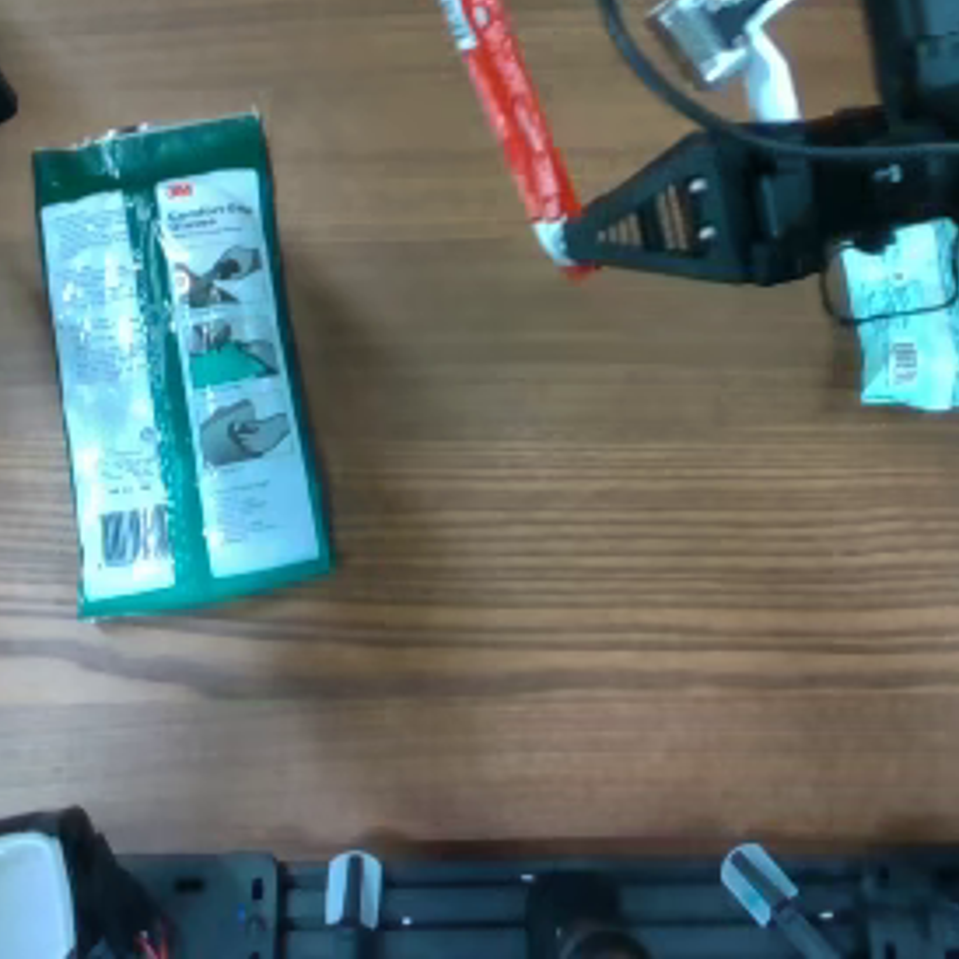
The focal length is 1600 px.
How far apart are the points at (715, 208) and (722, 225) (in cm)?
0.8
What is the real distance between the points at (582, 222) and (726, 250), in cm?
6.3
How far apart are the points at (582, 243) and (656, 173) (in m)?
0.044
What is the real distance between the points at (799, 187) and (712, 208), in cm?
4.2
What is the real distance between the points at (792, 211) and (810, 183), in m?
0.031
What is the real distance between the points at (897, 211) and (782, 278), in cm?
6.7
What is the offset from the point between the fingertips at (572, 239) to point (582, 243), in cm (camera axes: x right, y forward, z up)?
0.4, -0.5, -0.2
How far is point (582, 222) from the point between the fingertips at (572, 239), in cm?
1.0
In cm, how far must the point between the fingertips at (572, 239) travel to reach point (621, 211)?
2.5
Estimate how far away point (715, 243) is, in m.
0.693
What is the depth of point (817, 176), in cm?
65.8
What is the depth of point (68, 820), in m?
0.701
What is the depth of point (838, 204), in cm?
68.5
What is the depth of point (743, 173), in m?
0.682
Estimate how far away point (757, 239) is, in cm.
67.9
